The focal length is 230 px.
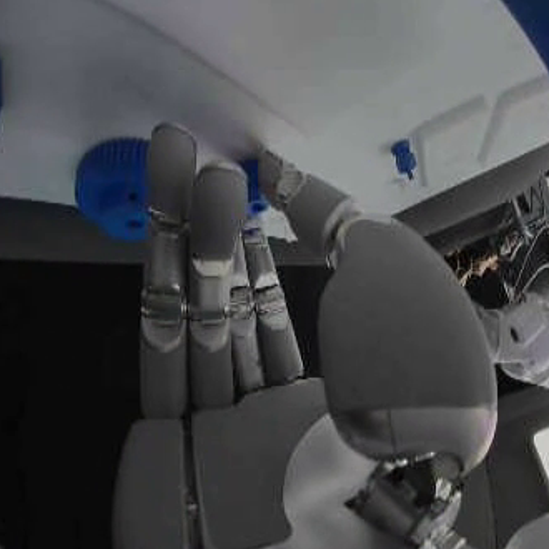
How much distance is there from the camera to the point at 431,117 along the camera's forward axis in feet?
0.33

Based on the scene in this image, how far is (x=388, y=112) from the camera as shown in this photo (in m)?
0.10

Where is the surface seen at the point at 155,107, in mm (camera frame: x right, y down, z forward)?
(-50, -53, 75)

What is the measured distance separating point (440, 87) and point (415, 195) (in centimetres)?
16.4

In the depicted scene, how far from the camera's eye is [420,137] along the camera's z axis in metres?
0.12

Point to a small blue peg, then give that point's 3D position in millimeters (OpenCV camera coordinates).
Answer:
[403,153], at (84, -64, 123)

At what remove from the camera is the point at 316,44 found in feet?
0.20

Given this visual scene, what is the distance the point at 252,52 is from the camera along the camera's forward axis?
0.06 m

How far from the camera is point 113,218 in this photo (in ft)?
0.32

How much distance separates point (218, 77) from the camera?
0.07m

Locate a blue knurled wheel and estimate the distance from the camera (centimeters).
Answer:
(112, 178), 8.7 centimeters

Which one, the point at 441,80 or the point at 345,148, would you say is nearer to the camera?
the point at 441,80

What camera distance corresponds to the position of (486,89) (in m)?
0.07

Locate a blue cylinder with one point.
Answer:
(536,2)

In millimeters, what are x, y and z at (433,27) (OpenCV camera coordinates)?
(59, -77, 50)

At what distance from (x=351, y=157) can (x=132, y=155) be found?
12.9cm

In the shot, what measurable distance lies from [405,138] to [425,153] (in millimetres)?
31

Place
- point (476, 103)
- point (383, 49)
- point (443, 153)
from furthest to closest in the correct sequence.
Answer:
point (443, 153) → point (476, 103) → point (383, 49)

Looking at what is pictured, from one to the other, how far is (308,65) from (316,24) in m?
0.02
